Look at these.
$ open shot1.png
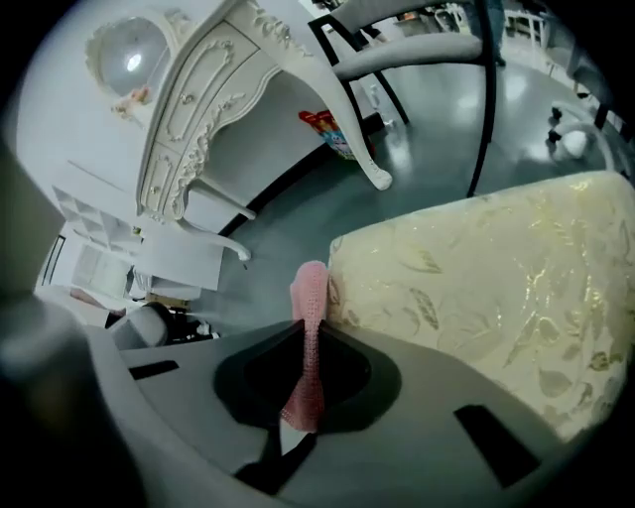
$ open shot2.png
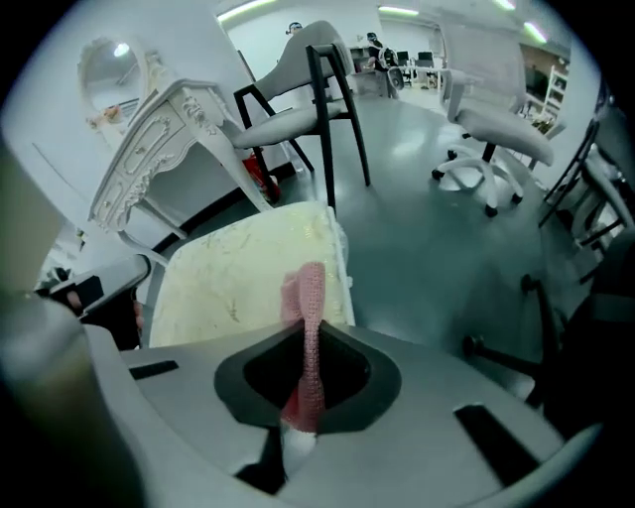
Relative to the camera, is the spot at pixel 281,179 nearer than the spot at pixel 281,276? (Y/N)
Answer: N.
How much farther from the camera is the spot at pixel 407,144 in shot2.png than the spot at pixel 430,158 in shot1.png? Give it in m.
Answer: 0.39 m.
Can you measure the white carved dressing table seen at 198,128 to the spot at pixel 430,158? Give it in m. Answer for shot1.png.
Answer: 0.84 m.
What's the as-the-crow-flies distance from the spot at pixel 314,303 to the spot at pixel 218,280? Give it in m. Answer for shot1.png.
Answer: 1.54 m.
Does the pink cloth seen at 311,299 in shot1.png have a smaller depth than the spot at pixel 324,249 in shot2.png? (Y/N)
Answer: Y.
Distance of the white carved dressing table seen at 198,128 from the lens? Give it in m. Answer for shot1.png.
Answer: 0.30 m.
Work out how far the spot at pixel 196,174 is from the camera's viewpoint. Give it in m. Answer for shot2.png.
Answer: 0.82 m.
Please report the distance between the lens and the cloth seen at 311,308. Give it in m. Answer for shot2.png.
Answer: 0.10 m.
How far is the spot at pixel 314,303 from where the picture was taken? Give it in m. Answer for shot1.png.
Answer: 0.10 m.
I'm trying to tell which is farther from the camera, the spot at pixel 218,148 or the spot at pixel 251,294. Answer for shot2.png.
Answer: The spot at pixel 218,148.
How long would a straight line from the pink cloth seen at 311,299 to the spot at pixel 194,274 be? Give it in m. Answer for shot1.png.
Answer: 1.51 m.
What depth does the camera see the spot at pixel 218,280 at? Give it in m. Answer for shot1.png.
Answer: 1.29 m.
